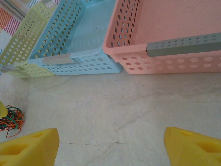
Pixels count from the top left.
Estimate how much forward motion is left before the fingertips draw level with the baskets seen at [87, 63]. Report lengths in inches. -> 6.9 inches
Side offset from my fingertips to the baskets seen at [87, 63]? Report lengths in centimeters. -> left by 4.3 centimeters
